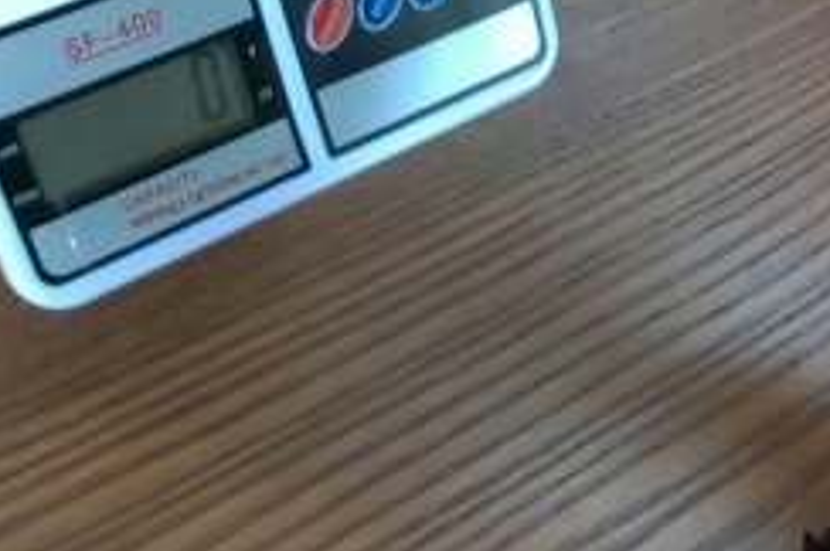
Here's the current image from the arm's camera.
[request] Does the display have to move left or right to be centred horizontally in the picture?
[reply] Right.
[request] Which is it in the photo: is the scale located at column 205, row 22 up or down from the display?
[reply] Up.
[request] is the display too wide for a gripper opening of 4.5 centimeters? (Y/N)
[reply] N.
[request] Please say which way the scale located at column 205, row 22 must be moved horizontally for it to be centred in this photo.
[reply] Right.
